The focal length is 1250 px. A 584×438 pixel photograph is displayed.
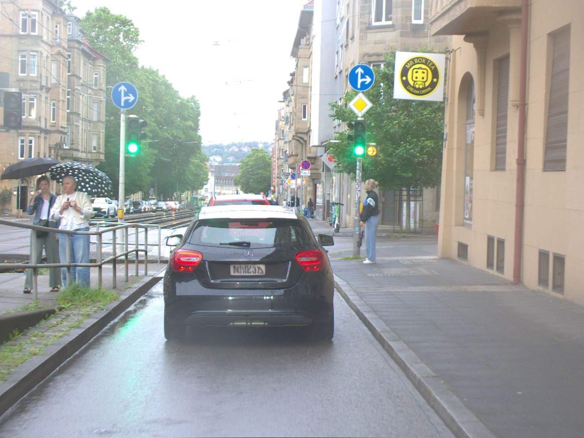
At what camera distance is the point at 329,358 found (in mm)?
11860

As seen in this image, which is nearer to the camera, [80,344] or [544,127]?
[80,344]

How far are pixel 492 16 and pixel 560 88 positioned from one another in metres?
2.45

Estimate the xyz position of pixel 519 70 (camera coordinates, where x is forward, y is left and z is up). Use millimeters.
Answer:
(21158, -3841, 2488)

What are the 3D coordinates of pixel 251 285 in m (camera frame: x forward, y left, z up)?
(12.31, 0.40, -0.65)

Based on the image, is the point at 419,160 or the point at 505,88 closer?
the point at 505,88

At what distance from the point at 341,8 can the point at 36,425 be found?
211ft

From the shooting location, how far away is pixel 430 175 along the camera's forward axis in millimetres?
45789

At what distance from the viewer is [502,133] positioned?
22206 millimetres

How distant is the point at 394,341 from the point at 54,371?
3.70 meters

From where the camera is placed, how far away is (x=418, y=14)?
52429mm

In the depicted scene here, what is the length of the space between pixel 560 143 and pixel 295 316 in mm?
7199

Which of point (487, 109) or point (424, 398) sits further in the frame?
point (487, 109)

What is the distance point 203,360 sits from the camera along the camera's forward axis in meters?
12.2

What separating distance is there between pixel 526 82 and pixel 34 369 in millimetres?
11893

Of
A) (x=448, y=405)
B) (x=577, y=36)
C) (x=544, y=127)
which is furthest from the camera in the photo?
(x=544, y=127)

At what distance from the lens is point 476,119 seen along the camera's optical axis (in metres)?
26.0

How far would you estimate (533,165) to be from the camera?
19272 mm

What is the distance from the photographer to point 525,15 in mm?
19632

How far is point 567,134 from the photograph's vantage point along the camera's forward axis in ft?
57.7

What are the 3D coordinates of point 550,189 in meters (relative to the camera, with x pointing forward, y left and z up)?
(18.22, -3.76, 0.42)

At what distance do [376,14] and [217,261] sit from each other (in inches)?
1677

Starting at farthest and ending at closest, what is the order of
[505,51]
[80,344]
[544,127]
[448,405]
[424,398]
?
[505,51] → [544,127] → [80,344] → [424,398] → [448,405]
